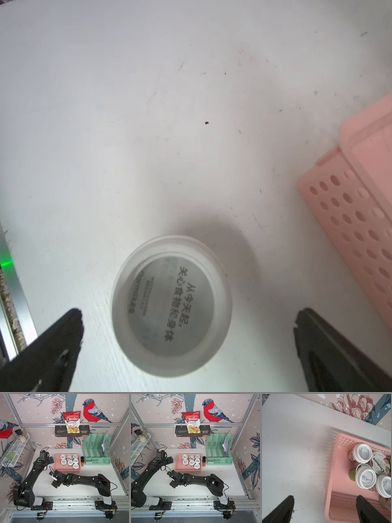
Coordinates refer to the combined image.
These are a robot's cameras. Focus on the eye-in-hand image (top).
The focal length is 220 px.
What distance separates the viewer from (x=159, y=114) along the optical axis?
0.230 metres

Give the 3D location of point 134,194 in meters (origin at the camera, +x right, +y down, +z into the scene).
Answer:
(-0.059, -0.001, 0.208)

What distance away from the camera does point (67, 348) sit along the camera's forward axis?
82mm

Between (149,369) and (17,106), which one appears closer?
(149,369)

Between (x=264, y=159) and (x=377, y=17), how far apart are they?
0.248 m

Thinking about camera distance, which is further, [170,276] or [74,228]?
[74,228]

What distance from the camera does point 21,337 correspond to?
17.8cm

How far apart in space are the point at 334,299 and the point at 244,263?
8.5cm

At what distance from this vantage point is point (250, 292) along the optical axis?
19.7 centimetres

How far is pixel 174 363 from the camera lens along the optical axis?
0.114m

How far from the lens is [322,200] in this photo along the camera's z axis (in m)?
0.198

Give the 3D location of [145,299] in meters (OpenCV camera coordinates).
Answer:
(-0.028, 0.053, 0.120)

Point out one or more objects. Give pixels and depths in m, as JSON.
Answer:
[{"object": "eighth cup", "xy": [171, 305], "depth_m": 0.121}, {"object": "table", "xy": [111, 101], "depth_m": 0.228}]

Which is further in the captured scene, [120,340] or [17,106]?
[17,106]

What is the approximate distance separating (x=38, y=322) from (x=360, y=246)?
27.0 cm

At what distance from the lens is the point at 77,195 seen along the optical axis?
203 millimetres

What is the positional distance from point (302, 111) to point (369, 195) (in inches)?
5.06

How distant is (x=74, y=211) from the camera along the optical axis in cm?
20.0
